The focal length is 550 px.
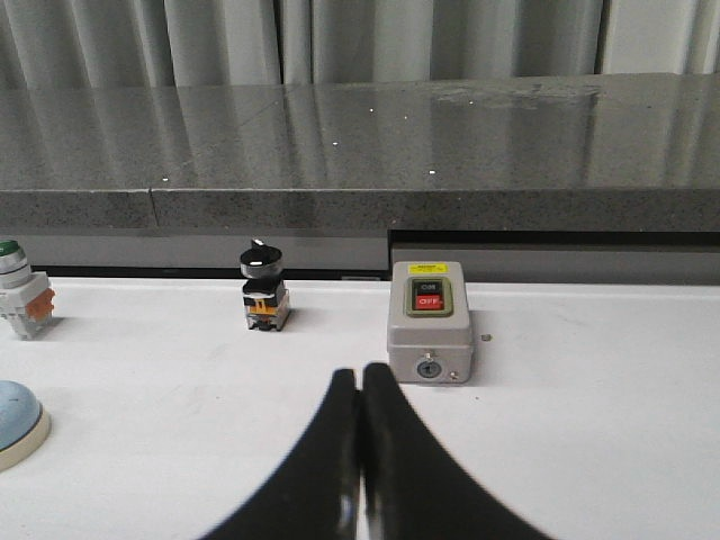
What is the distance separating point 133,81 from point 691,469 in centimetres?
116.7

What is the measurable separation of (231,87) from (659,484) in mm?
979

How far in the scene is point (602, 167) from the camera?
52.7 centimetres

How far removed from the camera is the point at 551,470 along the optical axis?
1.069ft

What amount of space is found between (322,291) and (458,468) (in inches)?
17.87

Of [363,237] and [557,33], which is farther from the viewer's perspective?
[557,33]

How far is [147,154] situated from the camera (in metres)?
0.641

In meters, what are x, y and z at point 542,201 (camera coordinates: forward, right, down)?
(0.481, 0.161, -0.048)

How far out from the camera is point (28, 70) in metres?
1.150

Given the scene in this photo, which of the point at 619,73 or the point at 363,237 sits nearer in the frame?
the point at 363,237

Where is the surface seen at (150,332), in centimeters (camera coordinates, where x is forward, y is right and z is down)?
(47.7, -17.7, 6.5)

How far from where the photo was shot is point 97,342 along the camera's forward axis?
1.528 feet

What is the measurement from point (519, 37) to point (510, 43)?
18mm

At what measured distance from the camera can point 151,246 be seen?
0.556 m

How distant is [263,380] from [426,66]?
0.804m

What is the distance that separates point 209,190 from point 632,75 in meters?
0.840

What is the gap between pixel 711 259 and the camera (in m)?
0.499

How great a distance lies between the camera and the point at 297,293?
1.729 ft

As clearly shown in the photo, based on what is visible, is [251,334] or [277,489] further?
[251,334]

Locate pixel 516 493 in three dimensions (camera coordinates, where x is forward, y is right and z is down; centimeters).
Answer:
(31.2, 9.0, 13.2)

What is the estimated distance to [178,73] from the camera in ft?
3.599

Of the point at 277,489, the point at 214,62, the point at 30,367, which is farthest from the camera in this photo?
the point at 214,62

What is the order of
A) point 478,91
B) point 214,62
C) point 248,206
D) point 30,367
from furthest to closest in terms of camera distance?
1. point 214,62
2. point 478,91
3. point 248,206
4. point 30,367
